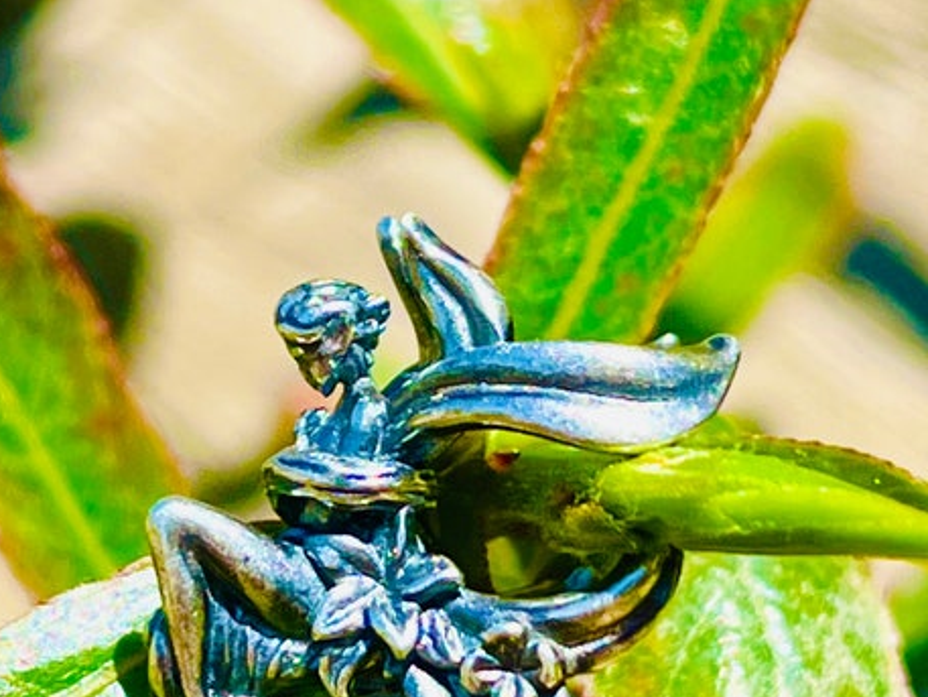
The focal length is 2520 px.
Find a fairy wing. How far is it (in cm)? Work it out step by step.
Position in the image: (567, 393)
Opposite edges: (388, 401), (730, 381)
Apparent size = sqrt((730 - 388)^2 + (401 - 381)^2) = 343 px
Actual size ≈ 1.1 cm
Depth = focal length * actual size / apparent size = 2520 * 1.1 / 343 = 8.1 cm
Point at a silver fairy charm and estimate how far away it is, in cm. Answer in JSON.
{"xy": [376, 549], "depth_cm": 8.2}
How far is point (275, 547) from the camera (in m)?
0.08
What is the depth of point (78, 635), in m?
0.09
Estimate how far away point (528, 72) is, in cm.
11.8
